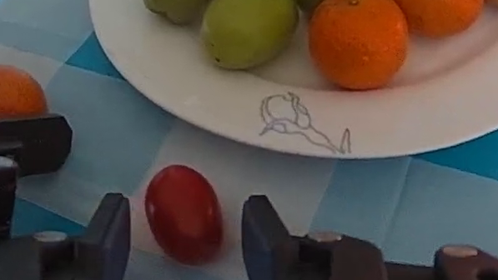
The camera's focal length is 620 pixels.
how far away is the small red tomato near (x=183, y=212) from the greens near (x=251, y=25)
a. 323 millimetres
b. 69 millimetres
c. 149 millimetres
b. 69 millimetres
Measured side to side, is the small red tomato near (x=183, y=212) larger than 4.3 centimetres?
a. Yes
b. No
b. No
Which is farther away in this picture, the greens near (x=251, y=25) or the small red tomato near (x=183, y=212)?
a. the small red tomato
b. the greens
b. the greens
